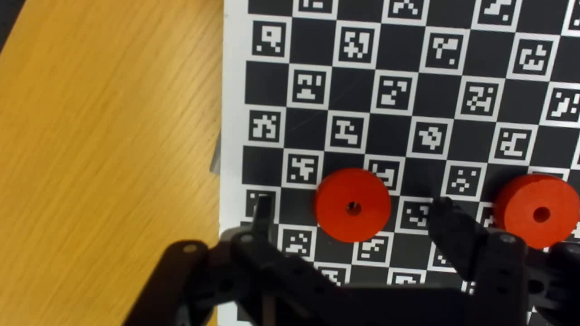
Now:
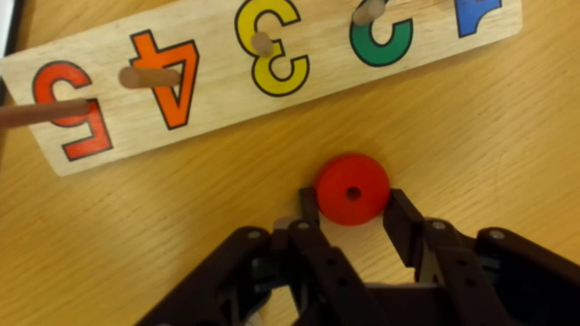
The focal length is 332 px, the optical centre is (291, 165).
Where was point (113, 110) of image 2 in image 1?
out of view
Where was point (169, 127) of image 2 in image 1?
out of view
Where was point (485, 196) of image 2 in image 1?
out of view
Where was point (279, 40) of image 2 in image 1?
out of view
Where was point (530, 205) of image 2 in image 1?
out of view
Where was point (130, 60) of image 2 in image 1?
out of view
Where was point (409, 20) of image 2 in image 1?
out of view
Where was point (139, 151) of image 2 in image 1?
out of view
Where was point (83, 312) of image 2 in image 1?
out of view
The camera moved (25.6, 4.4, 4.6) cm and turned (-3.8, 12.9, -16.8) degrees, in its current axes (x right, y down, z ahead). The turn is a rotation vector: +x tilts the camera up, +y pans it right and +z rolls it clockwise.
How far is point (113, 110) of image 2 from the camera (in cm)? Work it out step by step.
In image 1: out of view, so can't triangulate
Depth ≈ 14.3 cm
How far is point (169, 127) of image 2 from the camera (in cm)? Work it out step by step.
In image 1: out of view, so can't triangulate
Depth ≈ 14.6 cm
